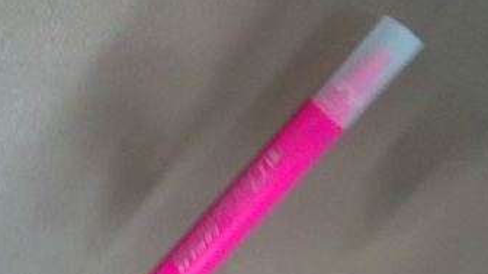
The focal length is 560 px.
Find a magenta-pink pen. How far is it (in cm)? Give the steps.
Location: (385, 52)
Edges: (257, 157), (291, 188)
Apparent span = sqrt((291 - 257)**2 + (188 - 157)**2) = 46 px
Actual span ~ 1.6 cm
Distance = focal length * actual span / apparent span = 560 * 1.6 / 46 = 19.5 cm
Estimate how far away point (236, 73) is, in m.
0.19
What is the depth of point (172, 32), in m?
0.18
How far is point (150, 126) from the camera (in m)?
0.19
